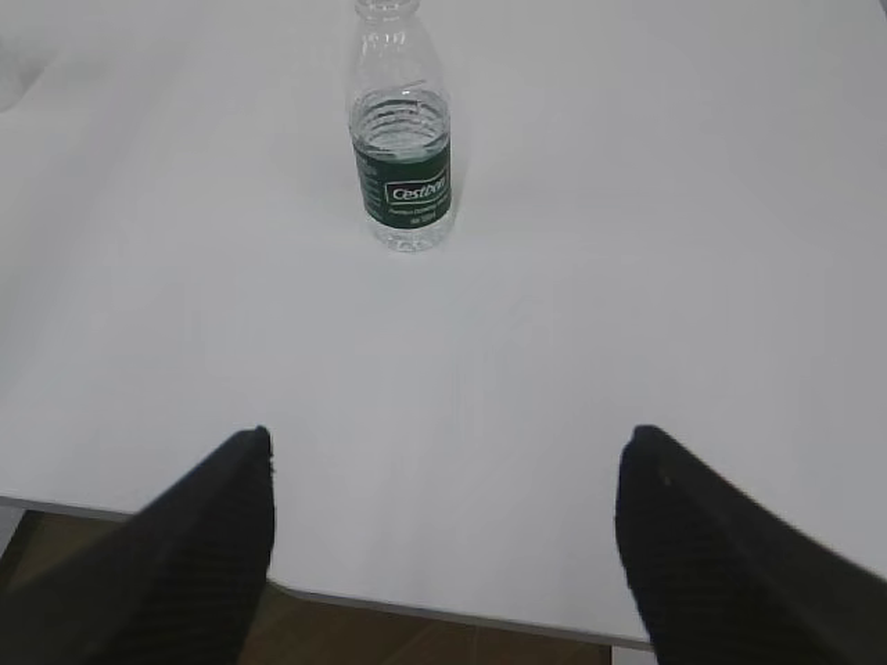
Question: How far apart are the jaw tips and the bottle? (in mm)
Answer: approx. 289 millimetres

